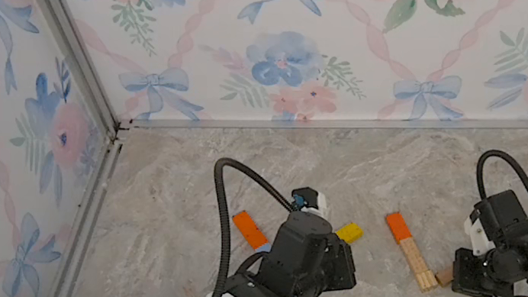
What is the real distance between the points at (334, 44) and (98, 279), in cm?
61.8
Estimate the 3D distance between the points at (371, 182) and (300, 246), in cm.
50.2
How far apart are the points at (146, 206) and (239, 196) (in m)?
0.18
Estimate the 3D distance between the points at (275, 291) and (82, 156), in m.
0.71
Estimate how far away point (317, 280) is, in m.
0.74
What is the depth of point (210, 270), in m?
1.01
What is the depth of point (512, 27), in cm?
109.1
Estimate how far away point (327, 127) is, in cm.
123.6
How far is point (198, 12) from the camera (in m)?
1.07
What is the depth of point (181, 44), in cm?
111.9
